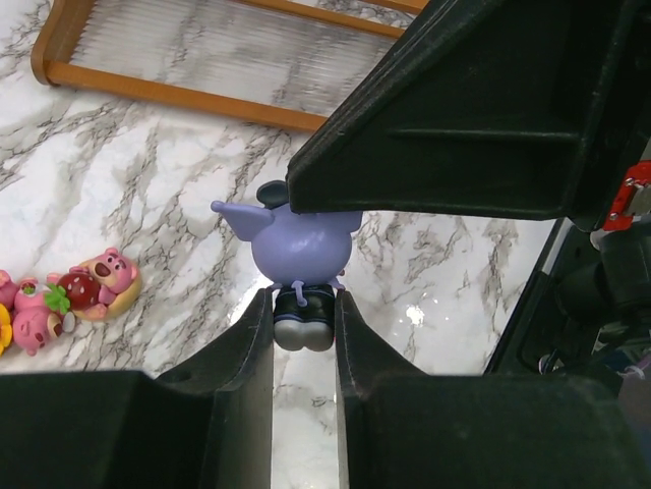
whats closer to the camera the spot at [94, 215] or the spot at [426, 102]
spot at [426, 102]
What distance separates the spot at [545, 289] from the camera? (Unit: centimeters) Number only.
44.1
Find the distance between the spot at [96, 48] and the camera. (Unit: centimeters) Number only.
43.5
